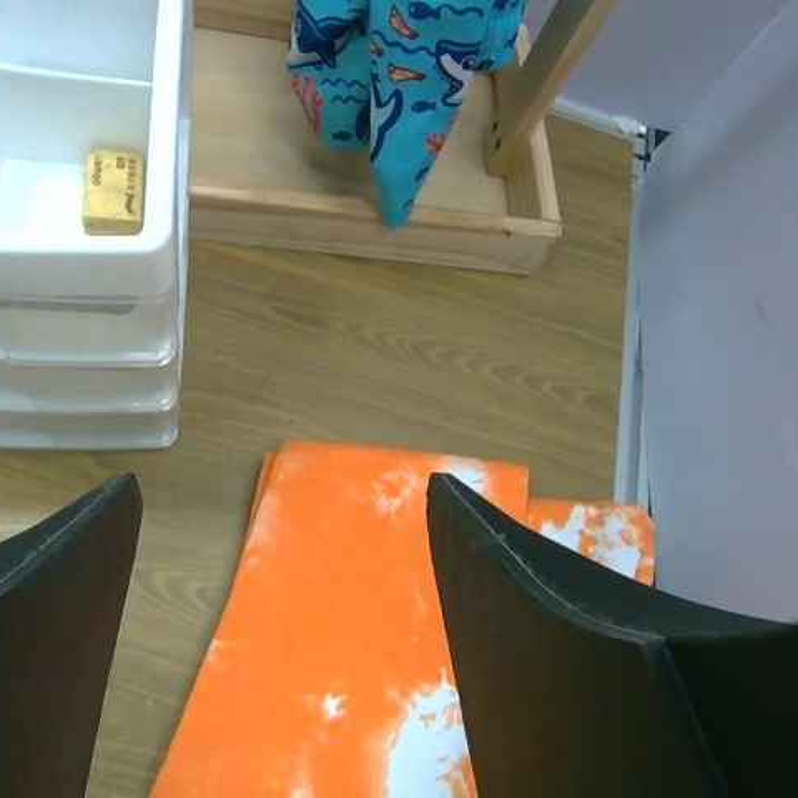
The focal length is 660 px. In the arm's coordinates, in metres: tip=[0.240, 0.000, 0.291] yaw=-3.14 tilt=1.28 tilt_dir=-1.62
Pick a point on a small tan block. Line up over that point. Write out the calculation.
Small tan block: pixel (112, 211)
Spot straight below the gripper: (224, 606)
Offset right in the picture ≈ -0.057 m
Offset up in the picture ≈ 0.122 m
Picture right, in the arm's axes = (cos(yaw), sin(yaw)) = (cos(-3.14), sin(-3.14)) = (-1.000, -0.002)
Picture up, in the arm's axes = (-sin(yaw), cos(yaw)) = (0.002, -1.000)
Move = offset right × picture right + offset up × picture up = -0.057 × (-1.000, -0.002) + 0.122 × (0.002, -1.000) = (0.057, -0.122) m
Goal = tip + move = (0.240, 0.000) + (0.057, -0.122) = (0.297, -0.122) m
Distance to move = √(0.057² + (-0.122)²) = 0.135 m
Lined up before moving (within 0.02 m)? 0.135 ≥ 0.02, so no
